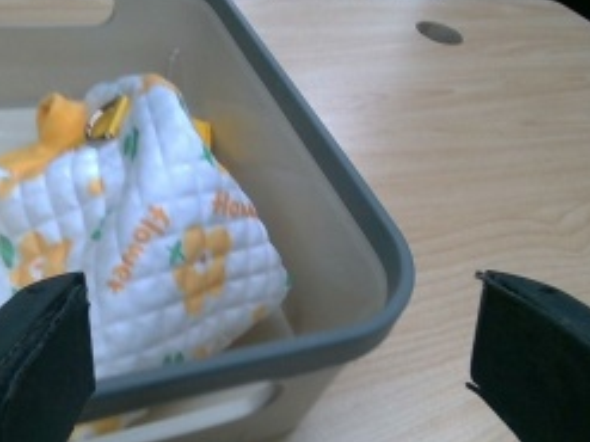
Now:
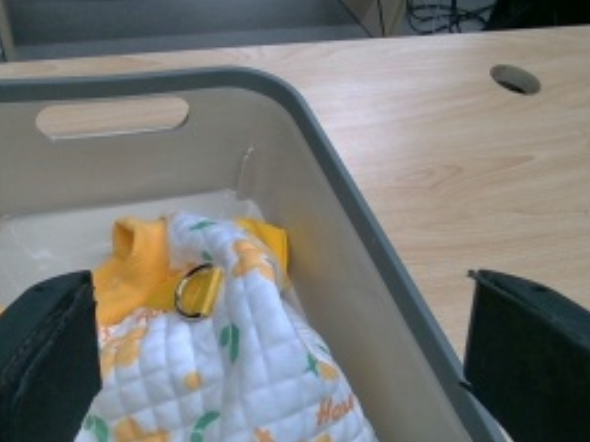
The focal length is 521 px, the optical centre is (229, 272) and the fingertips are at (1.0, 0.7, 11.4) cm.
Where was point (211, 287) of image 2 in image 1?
[118, 113]
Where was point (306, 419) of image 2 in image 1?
[202, 205]
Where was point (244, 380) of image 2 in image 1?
[141, 167]
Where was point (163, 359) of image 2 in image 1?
[68, 171]
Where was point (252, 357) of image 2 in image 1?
[149, 148]
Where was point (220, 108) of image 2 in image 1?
[145, 5]
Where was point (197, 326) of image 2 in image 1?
[103, 147]
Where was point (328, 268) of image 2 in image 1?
[253, 154]
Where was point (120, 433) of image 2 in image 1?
[25, 249]
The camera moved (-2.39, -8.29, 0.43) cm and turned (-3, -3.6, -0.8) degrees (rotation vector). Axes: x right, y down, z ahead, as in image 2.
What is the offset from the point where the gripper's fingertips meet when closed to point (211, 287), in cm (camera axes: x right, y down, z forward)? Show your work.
In image 1: (118, 113)
Lens distortion: small
Without the rotation = (118, 113) rotated by (3, 3.6, 0.8) degrees = (153, 83)
Disparity in y = 83 - 287 = -204 px
Pixels from centre = 83 - 272 = -189 px
Depth = (focal length · move down - pixels from centre · move ahead) / disparity = (521 · (-8.29) - (-189) · 0.43) / (-204) = (-4319.09 - (-81.27)) / (-204) = -4237.82 / (-204) = 20.8 cm
Right of the camera = (x - centre x) · depth / focal length = (211 - 229) · 20.8 / 521 = -0.7 cm
Down from the camera = (y - centre y) · depth / focal length = (287 - 272) · 20.8 / 521 = 0.6 cm
Offset = (right, down, depth) - fingertips = (-0.7, 0.6, 20.8) - (1.0, 0.7, 11.4) = (-1.7, -0.1, 9.4) cm
Between the fingers? no
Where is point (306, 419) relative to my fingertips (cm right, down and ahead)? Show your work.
In image 1: (202, 205)
Lens distortion: small
Without the rotation = (202, 205) rotated by (3, 3.6, 0.8) degrees = (236, 177)
Disparity in y = 177 - 419 = -242 px
Pixels from centre = 177 - 272 = -95 px
Depth = (focal length · move down - pixels from centre · move ahead) / disparity = (521 · (-8.29) - (-95) · 0.43) / (-242) = (-4319.09 - (-40.85)) / (-242) = -4278.24 / (-242) = 17.7 cm
Right of the camera = (x - centre x) · depth / focal length = (306 - 229) · 17.7 / 521 = 2.6 cm
Down from the camera = (y - centre y) · depth / focal length = (419 - 272) · 17.7 / 521 = 5.0 cm
Offset = (right, down, depth) - fingertips = (2.6, 5.0, 17.7) - (1.0, 0.7, 11.4) = (1.6, 4.3, 6.3) cm
Between the fingers? no
